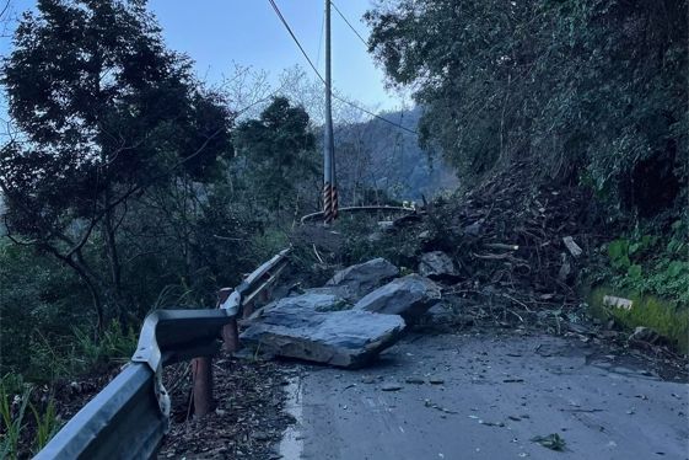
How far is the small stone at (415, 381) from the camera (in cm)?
623.0
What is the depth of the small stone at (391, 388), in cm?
598.0
